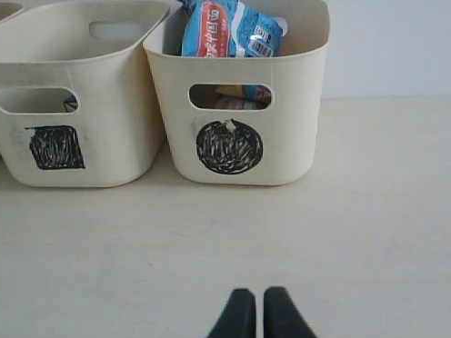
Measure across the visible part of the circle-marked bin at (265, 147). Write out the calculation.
Real size ≈ 15.5 cm
Opposite edges: (157, 92), (320, 92)
Size in pixels = 320 − 157 = 163 px
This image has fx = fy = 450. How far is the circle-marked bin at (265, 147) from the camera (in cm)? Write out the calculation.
Distance from the camera = focal length × real size / size in pixels = 450 × 15.5 / 163 = 42.8 cm
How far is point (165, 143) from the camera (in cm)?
56.7
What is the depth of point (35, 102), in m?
0.482
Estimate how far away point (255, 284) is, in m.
0.365
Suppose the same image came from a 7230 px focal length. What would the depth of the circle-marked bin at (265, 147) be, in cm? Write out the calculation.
Distance from the camera = focal length × real size / size in pixels = 7230 × 15.5 / 163 = 687.5 cm
